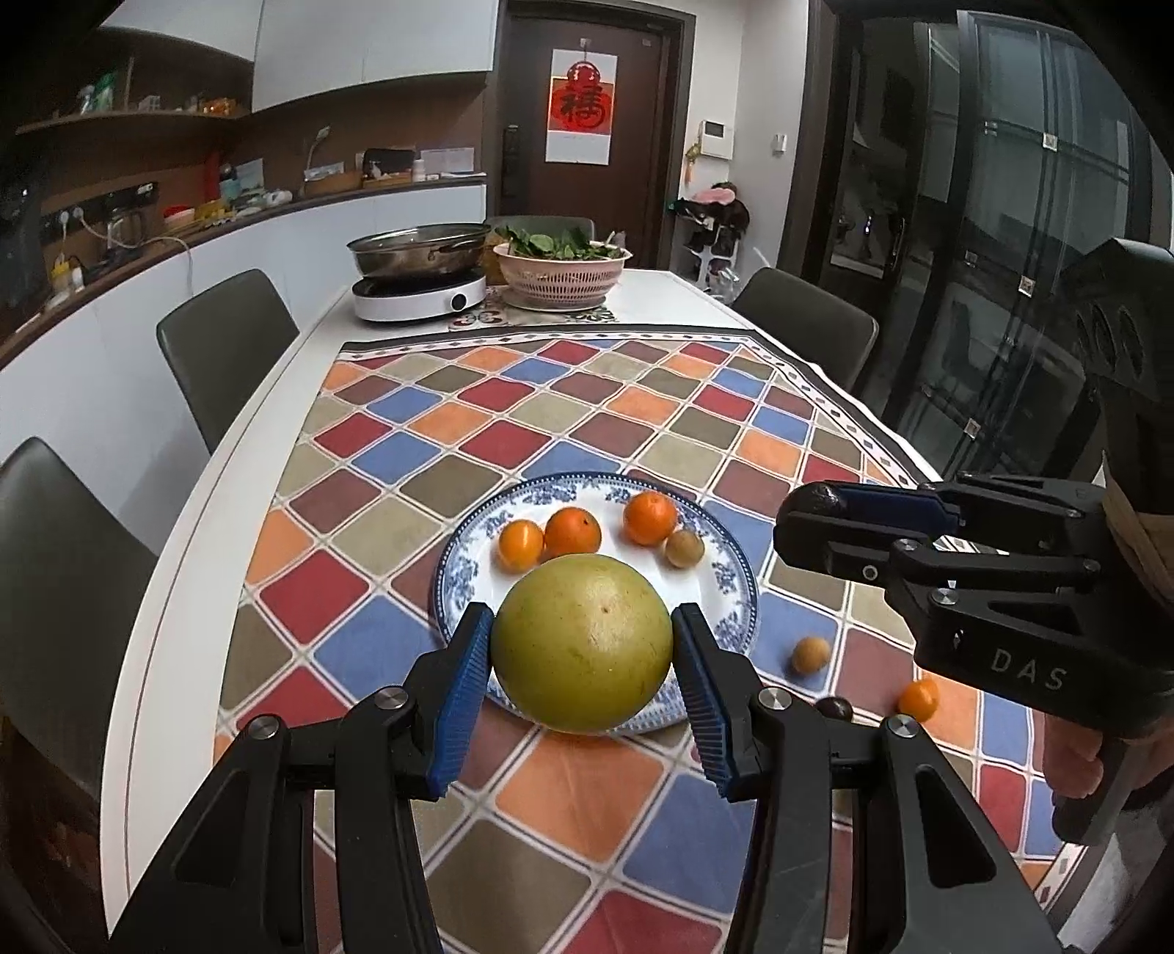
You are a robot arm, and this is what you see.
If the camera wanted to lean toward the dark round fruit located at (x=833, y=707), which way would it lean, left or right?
right
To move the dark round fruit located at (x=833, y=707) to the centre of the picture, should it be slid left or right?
left
